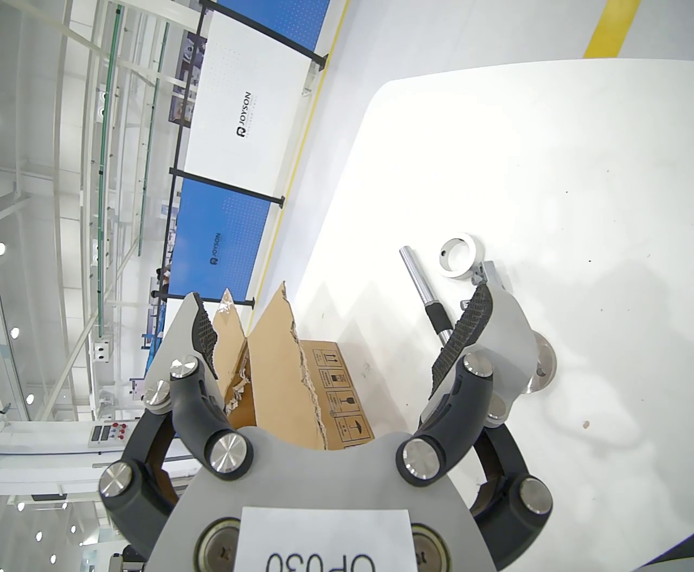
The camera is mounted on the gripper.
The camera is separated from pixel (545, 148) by 0.22 meters.
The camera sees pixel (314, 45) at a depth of 2.43 meters.
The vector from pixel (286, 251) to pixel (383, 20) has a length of 2.06 meters.
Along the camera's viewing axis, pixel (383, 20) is 1.65 meters out.
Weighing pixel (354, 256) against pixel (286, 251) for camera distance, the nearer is pixel (354, 256).
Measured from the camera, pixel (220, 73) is 2.28 meters away.
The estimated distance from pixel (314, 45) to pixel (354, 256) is 2.94 meters.
